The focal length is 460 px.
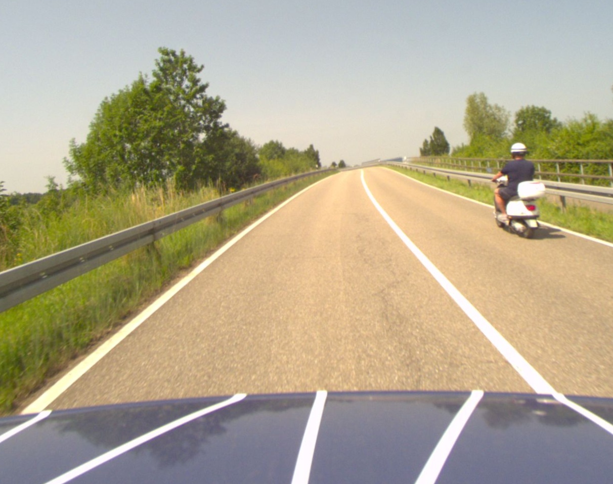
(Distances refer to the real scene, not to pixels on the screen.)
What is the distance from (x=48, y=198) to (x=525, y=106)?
2971 centimetres

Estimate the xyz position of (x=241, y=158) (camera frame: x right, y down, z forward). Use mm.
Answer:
(-3926, -5050, 27617)

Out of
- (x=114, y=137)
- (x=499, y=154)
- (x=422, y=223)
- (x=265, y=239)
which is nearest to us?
(x=265, y=239)

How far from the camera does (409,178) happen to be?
29306 millimetres

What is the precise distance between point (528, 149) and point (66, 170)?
23.8 m

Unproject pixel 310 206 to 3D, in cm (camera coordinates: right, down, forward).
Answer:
(15, -128, 1611)

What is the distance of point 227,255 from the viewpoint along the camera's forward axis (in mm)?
8413

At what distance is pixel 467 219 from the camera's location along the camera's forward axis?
37.1ft

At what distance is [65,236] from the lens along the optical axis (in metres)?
8.13

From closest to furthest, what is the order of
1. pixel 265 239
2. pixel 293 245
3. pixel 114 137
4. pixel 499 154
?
1. pixel 293 245
2. pixel 265 239
3. pixel 114 137
4. pixel 499 154

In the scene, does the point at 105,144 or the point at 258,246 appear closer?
the point at 258,246

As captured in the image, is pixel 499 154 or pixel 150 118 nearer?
pixel 150 118

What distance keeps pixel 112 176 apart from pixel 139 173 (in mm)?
2026

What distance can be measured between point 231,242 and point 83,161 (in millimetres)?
11254

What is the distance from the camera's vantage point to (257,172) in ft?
95.2

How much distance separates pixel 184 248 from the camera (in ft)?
27.1

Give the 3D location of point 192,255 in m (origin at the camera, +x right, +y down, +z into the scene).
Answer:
(-1.84, 0.19, 7.68)

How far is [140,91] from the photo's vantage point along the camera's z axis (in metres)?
18.0

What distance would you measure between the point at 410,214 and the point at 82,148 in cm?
1350

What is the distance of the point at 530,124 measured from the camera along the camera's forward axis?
30.1m

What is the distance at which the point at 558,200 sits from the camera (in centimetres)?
649

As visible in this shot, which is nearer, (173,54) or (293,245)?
(293,245)

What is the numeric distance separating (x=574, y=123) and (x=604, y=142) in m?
1.50
